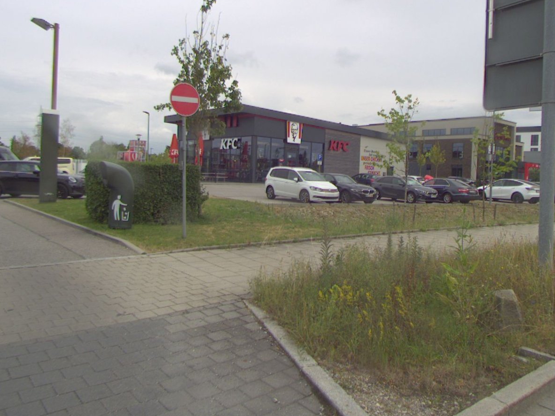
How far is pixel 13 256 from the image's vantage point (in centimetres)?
707

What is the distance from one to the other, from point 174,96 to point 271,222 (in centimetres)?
443

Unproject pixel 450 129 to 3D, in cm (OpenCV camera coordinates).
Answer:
(2514, -1095, 6624)

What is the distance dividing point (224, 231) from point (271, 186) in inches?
551

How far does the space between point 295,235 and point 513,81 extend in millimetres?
4925

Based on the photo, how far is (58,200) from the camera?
1628cm

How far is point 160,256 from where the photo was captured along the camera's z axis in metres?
7.42

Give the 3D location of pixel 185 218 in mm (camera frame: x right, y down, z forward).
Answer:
(-2280, 232, 11729)

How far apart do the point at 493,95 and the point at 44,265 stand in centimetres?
797

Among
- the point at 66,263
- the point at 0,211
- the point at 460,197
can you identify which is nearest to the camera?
the point at 66,263

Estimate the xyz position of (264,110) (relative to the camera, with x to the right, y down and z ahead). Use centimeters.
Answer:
(-109, -828, 4085)

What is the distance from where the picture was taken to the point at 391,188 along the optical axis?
2688 cm

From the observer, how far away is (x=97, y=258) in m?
7.06

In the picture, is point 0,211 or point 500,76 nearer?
point 500,76

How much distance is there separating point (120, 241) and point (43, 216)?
16.2ft

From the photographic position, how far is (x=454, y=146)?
62349mm

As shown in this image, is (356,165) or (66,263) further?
(356,165)

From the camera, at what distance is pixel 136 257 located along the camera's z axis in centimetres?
721

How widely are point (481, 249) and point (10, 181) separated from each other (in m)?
17.0

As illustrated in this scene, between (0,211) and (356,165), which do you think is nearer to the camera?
(0,211)

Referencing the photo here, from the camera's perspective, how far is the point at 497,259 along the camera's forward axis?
24.5 ft

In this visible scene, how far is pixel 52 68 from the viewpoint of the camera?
16.3 meters

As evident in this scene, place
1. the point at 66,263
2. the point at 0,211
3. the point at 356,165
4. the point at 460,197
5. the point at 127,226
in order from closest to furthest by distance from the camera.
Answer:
1. the point at 66,263
2. the point at 127,226
3. the point at 0,211
4. the point at 460,197
5. the point at 356,165
